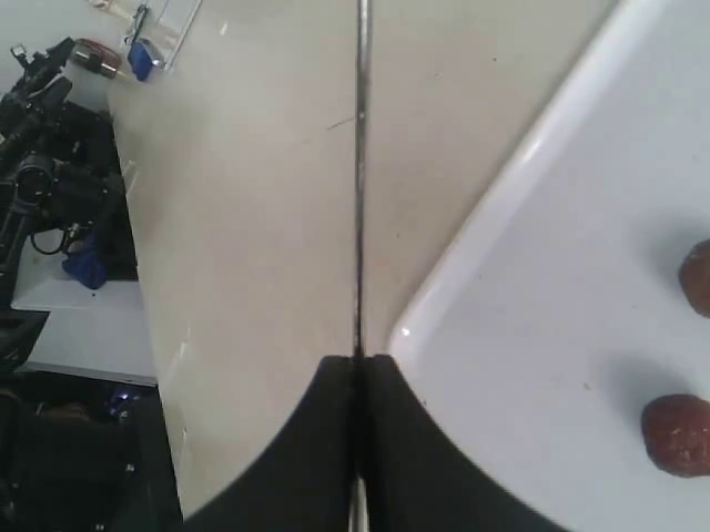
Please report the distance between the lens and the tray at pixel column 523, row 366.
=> It's 10.0 inches away.
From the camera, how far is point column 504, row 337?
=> Looks like 10.5 inches.
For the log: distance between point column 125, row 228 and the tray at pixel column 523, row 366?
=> My estimate is 41.0 inches.
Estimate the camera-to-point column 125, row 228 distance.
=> 44.7 inches.
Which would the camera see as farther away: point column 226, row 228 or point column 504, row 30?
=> Point column 226, row 228 is deeper.
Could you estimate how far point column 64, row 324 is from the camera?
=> Maybe 51.2 inches.
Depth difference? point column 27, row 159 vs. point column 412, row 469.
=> About 37.3 inches further away.
